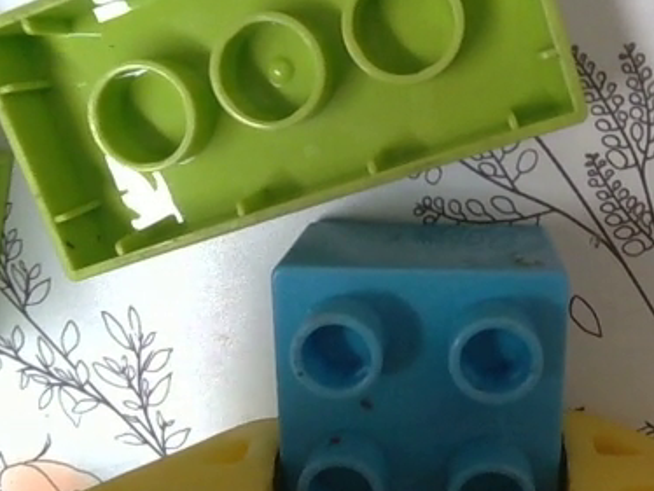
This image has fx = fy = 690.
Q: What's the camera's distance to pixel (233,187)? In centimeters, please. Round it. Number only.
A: 9
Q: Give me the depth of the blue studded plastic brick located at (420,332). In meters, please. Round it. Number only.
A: 0.07
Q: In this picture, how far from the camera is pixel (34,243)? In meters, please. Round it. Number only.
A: 0.10
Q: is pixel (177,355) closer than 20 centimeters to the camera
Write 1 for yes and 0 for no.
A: 1
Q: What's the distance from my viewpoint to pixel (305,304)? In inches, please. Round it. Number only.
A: 3
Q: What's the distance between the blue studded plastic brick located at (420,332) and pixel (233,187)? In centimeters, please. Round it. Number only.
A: 3
